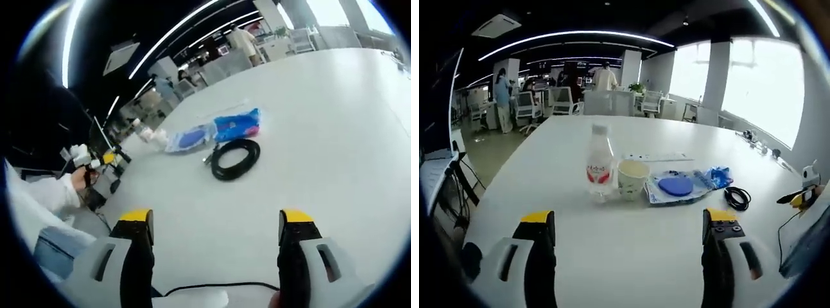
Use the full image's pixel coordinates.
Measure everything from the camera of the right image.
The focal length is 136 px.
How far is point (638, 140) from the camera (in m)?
0.618
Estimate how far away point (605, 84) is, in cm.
242.7
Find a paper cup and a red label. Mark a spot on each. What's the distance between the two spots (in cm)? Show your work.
Paper cup: at (632, 178), depth: about 26.6 cm
Red label: at (603, 175), depth: about 25.6 cm
Offset in the image plane: about 5.6 cm
Depth offset = 26.6 - 25.6 = 1.0 cm
Total distance = sqrt(offset in the image plane^2 + depth offset^2) = sqrt(5.6^2 + 1.0^2) = 5.7 cm
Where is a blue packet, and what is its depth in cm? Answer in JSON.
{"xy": [717, 175], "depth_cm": 40.4}
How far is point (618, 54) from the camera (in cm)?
499.5
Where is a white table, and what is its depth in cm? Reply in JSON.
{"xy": [631, 263], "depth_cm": 17.2}
